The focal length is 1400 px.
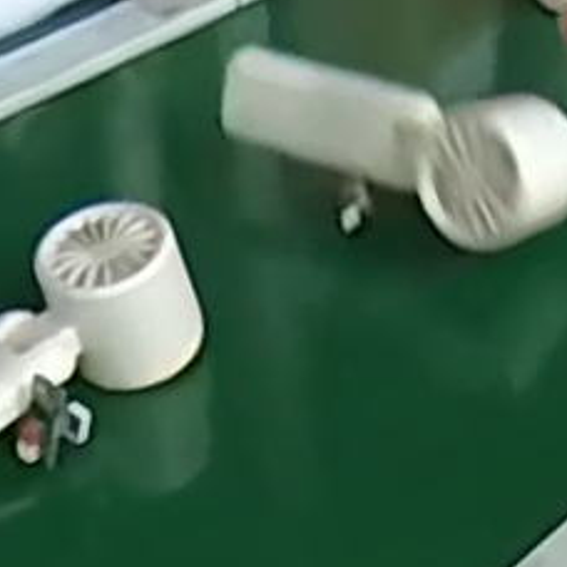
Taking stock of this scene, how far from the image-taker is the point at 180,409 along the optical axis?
1.944ft

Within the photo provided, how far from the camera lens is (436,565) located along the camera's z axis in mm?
627

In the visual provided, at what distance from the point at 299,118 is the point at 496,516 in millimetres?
199

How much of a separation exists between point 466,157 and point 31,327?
0.19 metres

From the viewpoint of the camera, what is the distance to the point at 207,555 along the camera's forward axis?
2.077 ft

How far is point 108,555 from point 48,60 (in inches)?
12.48

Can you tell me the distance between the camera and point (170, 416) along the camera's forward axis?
1.941ft

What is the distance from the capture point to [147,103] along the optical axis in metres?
0.89

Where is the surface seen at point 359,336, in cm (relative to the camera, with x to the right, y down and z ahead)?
(3.6, 2.5, 66.5)

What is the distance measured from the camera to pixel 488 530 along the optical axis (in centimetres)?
62.4

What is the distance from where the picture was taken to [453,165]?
0.59 m

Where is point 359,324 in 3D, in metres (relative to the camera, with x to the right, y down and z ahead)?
(0.036, 0.020, 0.669)

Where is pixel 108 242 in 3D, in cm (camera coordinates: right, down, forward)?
(-6.8, -1.5, 55.6)

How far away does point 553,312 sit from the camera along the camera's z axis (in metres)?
0.64

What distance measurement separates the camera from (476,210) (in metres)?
0.59
